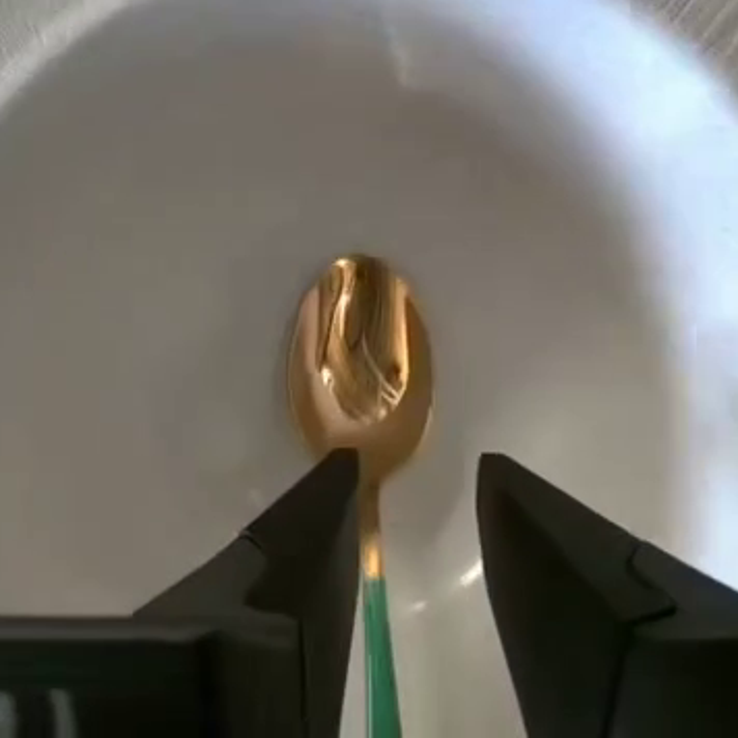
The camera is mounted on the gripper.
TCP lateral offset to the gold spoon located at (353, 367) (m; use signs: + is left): 0.014
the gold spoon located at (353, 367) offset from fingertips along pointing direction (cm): 5.4
